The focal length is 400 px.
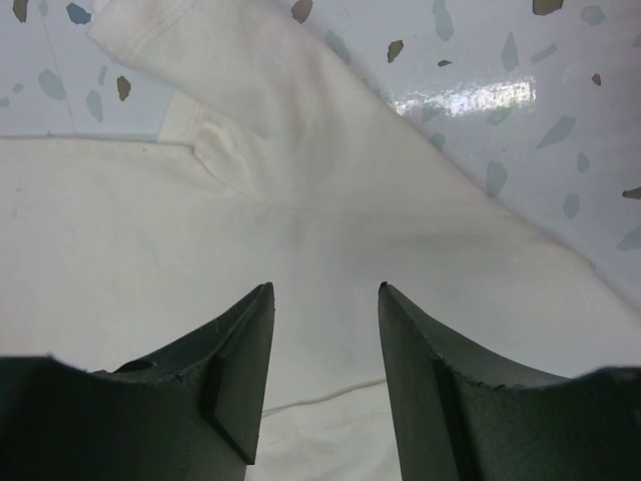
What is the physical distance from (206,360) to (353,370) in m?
0.17

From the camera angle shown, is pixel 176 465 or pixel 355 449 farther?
pixel 355 449

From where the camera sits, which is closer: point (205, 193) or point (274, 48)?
point (274, 48)

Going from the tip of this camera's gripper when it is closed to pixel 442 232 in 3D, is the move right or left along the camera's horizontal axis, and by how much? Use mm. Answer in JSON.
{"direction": "right", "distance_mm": 59}

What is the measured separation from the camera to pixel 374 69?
18.5cm

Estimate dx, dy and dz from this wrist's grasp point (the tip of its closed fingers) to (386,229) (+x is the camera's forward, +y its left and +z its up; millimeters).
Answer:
(55, -31, 27)

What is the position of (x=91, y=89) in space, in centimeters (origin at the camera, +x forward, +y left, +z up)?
(21.7, 13.2, 8.8)

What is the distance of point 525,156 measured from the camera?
18.2 centimetres

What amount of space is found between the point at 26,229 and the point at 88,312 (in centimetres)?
6.6

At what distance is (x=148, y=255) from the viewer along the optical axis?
239mm

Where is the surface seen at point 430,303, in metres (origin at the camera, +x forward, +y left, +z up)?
(0.211, -0.054, -0.030)

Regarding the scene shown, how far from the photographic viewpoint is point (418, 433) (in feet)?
0.29

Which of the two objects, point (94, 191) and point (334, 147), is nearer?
point (334, 147)

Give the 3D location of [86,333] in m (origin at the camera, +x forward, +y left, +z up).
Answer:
(0.265, 0.165, -0.059)

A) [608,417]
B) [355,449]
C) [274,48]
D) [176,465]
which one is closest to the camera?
[608,417]

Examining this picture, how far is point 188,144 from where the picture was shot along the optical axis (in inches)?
8.44

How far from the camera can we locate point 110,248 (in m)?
0.24

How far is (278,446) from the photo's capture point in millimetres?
258

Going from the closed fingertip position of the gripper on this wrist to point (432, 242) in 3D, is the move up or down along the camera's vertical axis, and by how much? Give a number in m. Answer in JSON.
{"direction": "up", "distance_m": 0.020}

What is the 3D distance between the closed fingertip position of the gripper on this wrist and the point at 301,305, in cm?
8.0

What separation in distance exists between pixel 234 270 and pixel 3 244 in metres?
0.17

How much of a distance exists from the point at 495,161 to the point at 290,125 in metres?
0.10

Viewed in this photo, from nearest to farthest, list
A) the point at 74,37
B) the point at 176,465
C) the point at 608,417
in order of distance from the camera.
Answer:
the point at 608,417
the point at 176,465
the point at 74,37

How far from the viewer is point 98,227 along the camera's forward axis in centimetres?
24.1

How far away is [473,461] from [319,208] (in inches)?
6.29

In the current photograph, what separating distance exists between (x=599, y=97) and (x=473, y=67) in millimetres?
56

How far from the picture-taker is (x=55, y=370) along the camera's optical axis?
0.04 metres
